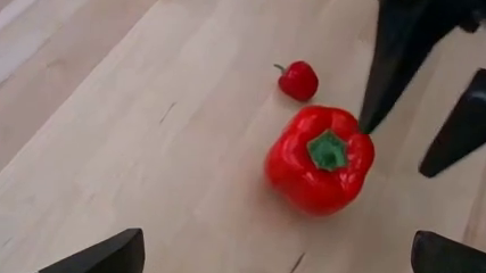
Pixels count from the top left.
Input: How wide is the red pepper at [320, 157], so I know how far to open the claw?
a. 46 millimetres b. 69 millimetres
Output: b. 69 millimetres
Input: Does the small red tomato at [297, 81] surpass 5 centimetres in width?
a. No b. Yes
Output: a. No
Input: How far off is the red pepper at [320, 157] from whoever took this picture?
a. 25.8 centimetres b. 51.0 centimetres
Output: a. 25.8 centimetres
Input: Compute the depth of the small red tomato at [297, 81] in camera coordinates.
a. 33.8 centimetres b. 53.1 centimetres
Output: a. 33.8 centimetres
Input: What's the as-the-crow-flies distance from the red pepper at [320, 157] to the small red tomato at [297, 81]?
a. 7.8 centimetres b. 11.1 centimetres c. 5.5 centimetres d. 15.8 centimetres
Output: b. 11.1 centimetres
